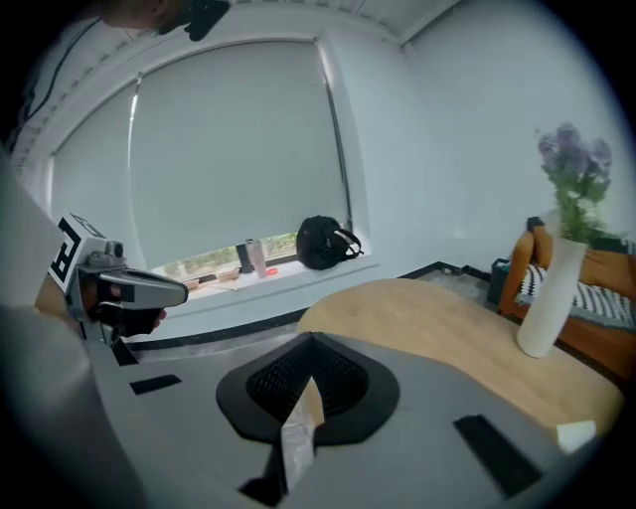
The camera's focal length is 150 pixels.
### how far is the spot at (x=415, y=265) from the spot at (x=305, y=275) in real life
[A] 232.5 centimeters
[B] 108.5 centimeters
B

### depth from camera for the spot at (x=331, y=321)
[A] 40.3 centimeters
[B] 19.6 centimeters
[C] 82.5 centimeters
A

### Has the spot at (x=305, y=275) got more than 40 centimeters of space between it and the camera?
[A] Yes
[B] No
A

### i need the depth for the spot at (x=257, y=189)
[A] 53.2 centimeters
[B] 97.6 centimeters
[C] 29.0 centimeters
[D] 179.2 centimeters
B

